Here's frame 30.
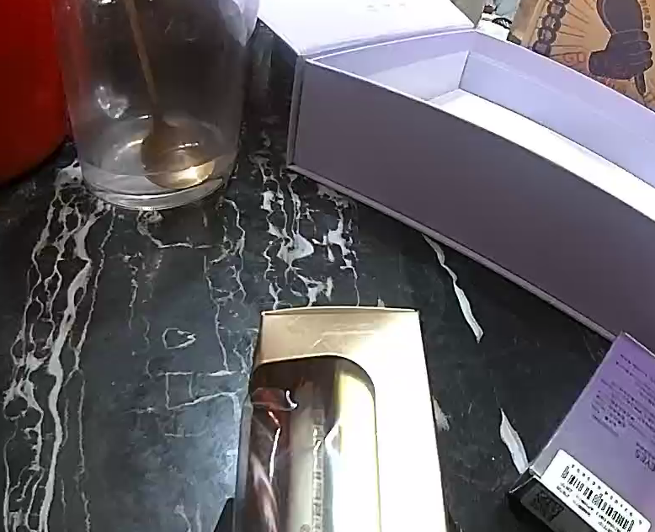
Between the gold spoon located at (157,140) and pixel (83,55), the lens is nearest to pixel (83,55).
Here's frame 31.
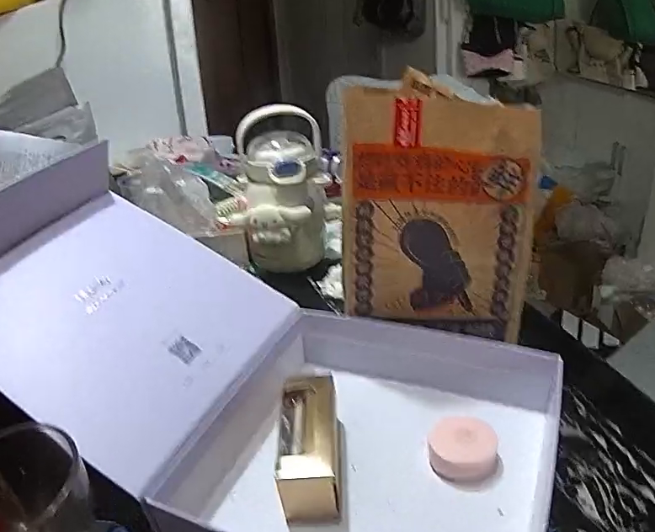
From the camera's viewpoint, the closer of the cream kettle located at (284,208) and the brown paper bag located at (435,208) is the brown paper bag.
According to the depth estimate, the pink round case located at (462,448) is 33 centimetres from the camera.
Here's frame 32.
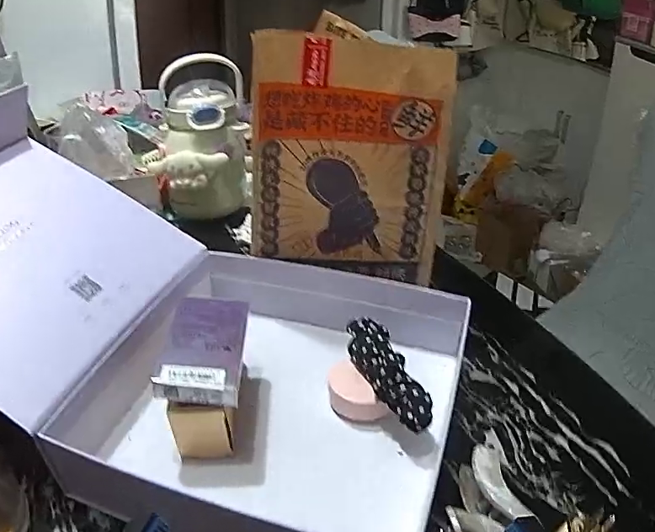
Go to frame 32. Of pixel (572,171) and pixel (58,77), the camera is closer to pixel (58,77).
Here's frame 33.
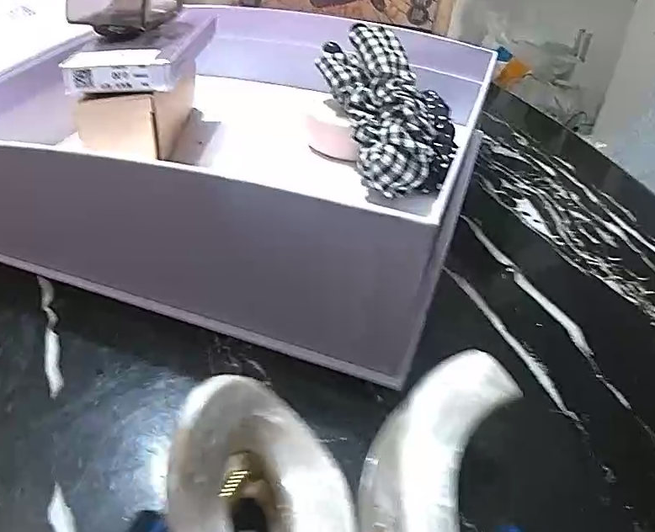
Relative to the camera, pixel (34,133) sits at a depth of 24 centimetres.
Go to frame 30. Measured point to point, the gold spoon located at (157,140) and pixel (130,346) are 8 centimetres apart.
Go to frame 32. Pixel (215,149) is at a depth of 56 centimetres.
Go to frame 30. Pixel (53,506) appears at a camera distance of 11 centimetres.
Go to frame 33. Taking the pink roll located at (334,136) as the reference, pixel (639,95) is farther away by 117 centimetres.
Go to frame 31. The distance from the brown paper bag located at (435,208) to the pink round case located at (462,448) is 18 centimetres.
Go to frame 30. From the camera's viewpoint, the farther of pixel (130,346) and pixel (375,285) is pixel (375,285).
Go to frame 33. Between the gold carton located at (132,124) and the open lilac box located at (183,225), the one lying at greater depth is the gold carton.
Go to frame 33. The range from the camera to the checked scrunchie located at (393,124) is 21 centimetres.
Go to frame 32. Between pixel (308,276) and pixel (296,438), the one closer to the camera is pixel (296,438).
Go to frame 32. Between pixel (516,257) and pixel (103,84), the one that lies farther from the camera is pixel (516,257).
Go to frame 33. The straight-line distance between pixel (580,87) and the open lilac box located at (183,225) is 226 centimetres.
